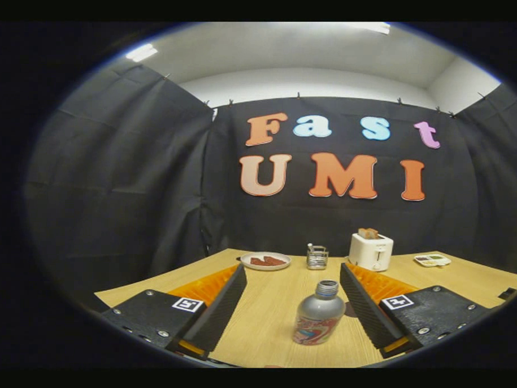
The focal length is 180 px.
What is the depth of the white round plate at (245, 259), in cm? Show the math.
Physical size: about 20.6 cm
Edge pixels: (240, 261), (290, 261)
Size in the image = 290 - 240 = 50 px
Distance from the camera = focal length * physical size / size in the image = 180 * 20.6 / 50 = 74.2 cm
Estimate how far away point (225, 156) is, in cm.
96.1
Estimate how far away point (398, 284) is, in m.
0.088
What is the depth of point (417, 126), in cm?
75.7
